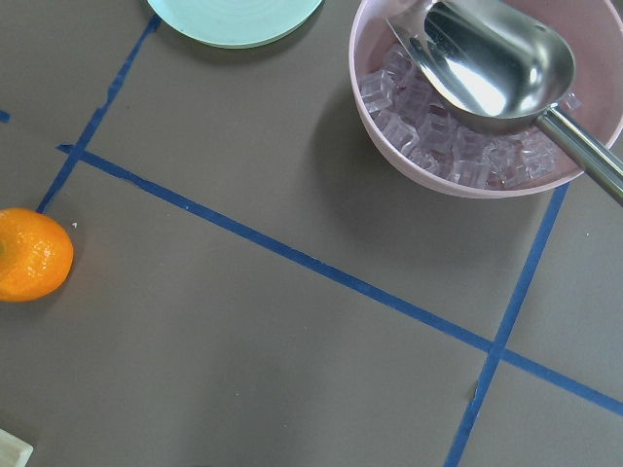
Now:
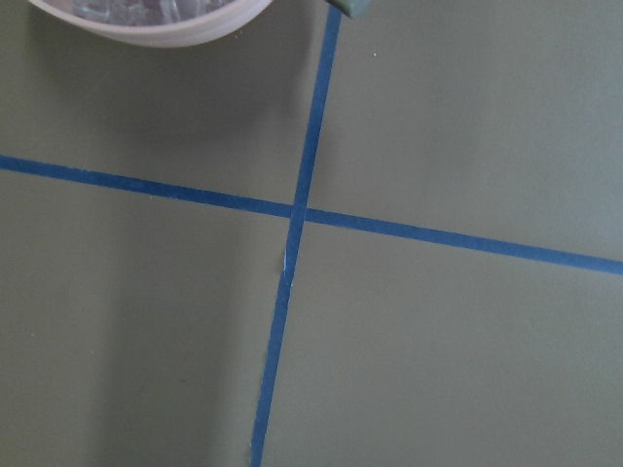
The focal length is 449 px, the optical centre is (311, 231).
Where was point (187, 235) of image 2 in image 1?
[394, 343]
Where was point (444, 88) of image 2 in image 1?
out of view
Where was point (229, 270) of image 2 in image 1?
[423, 385]
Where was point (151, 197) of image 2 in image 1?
[372, 300]
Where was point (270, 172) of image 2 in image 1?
[478, 308]
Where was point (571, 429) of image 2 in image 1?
out of view
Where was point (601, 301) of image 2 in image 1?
out of view
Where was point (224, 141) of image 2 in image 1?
[445, 271]
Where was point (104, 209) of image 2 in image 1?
[330, 300]
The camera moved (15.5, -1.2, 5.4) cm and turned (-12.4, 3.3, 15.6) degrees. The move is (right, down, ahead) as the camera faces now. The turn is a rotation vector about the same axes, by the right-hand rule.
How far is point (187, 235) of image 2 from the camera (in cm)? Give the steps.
Same point in image 1: (394, 343)
Lens distortion: small
Without the rotation = (394, 343) rotated by (12.4, -3.3, -15.6) degrees = (379, 222)
Disparity in x = 379 - 187 = 192 px
Pixels from centre = 379 - 311 = 68 px
Depth = (focal length * move right - pixels from centre * move ahead) / disparity = (449 * 15.5 - 68 * 5.4) / 192 = (6959.5 - 367.2) / 192 = 6592.3 / 192 = 34.3 cm
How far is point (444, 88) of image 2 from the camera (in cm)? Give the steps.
Same point in image 1: out of view, so can't triangulate
Estimated depth ≈ 34.5 cm
